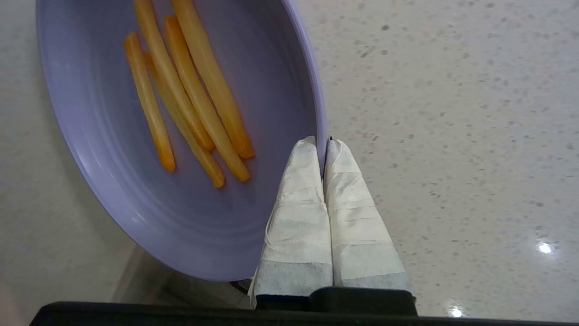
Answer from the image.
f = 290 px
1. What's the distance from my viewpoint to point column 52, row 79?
About 7.1 inches.
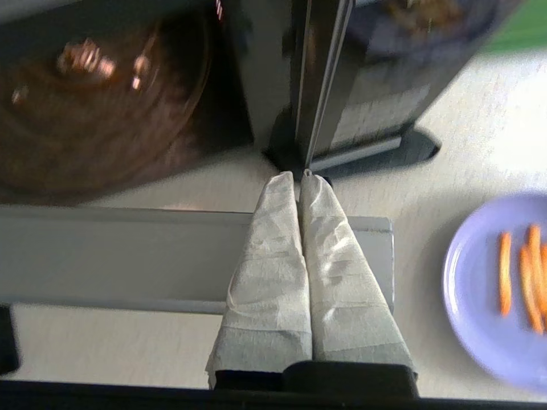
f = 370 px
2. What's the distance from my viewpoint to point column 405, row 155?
About 15.3 inches.
